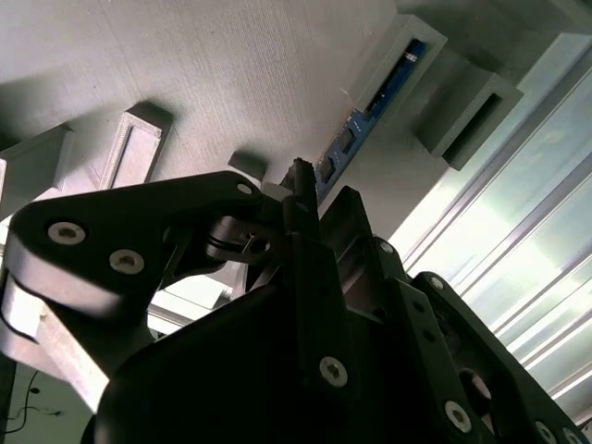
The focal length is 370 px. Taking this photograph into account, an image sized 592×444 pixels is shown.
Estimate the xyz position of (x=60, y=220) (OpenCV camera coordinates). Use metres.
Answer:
(-0.048, 0.000, 0.075)

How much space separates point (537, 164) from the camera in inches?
6.82

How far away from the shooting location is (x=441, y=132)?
0.141 m

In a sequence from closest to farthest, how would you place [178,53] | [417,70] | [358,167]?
1. [417,70]
2. [178,53]
3. [358,167]

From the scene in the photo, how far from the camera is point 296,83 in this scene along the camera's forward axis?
0.153 metres

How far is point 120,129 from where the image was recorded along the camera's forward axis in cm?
15.3

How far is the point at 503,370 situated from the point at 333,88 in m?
0.118

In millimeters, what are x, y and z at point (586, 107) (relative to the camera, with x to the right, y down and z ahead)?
(129, -49, 160)

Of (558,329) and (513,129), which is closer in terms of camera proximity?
(513,129)

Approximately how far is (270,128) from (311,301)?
0.102 metres

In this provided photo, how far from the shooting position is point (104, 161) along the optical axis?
6.85 inches

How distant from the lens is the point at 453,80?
150 mm

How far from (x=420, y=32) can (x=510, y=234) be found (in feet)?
0.408

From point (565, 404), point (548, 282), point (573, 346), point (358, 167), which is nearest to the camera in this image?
point (358, 167)

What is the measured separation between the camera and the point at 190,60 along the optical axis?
0.150 meters

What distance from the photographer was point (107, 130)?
0.545 feet

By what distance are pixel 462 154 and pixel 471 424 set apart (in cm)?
10.3

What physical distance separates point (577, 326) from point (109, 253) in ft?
0.883

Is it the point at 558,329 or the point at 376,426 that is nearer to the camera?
the point at 376,426

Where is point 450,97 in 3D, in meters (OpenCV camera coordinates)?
(0.063, -0.049, 0.147)

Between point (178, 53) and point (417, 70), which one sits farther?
point (178, 53)

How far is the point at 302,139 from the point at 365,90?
4.1cm

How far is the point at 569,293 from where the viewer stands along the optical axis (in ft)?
0.698
